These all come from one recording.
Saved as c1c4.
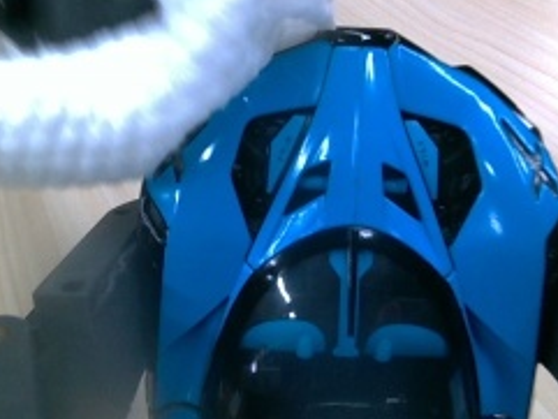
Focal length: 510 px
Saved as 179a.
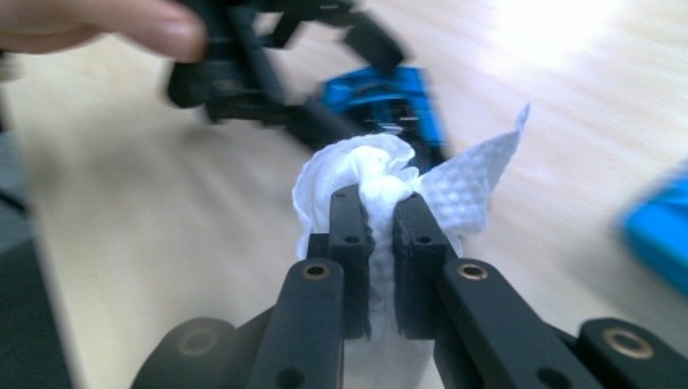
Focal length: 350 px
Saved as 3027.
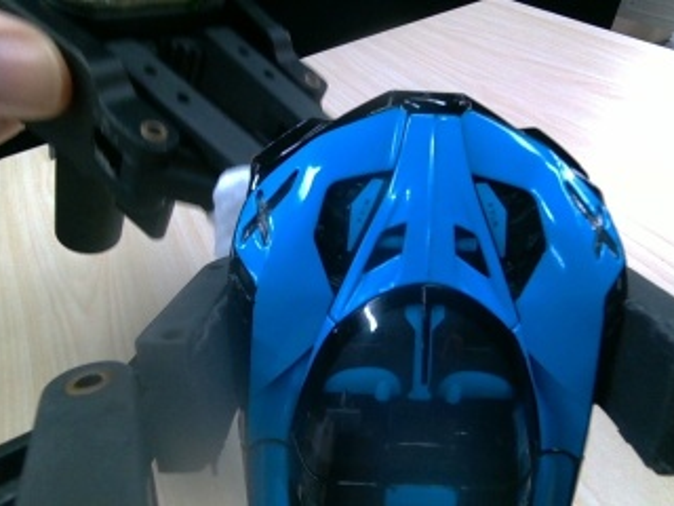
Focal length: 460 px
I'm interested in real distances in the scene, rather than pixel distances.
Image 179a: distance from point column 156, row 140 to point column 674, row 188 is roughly 29.0 cm
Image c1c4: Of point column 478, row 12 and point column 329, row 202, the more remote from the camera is point column 478, row 12.
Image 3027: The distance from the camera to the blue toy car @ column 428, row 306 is 6.7 cm.
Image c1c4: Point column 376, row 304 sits 6.9 cm from the camera.
